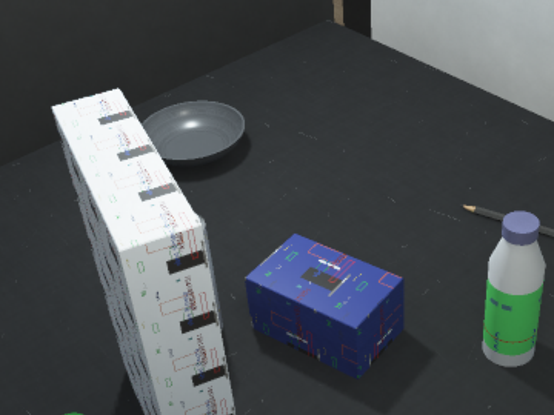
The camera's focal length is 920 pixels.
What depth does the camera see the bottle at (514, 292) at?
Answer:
approx. 779 mm
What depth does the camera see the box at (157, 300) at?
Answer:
approx. 587 mm
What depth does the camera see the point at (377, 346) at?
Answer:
approx. 848 mm
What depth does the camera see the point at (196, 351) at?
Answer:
approx. 625 mm
